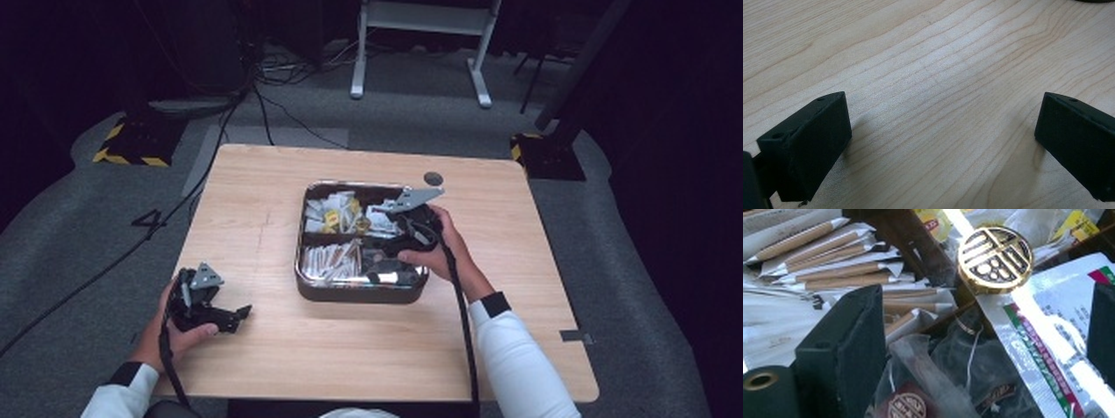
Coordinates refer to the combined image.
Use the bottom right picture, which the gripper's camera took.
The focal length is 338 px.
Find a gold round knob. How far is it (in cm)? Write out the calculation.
Location: (994, 259)
Endpoints: (957, 260), (1033, 260)
Apparent span = 1033 - 957 = 76 px
Physical span ≈ 3.6 cm
Distance from the camera = focal length * physical span / apparent span = 338 * 3.6 / 76 = 16.0 cm
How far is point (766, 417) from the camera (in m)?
0.05
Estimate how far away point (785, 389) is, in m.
0.06
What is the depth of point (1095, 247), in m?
0.21
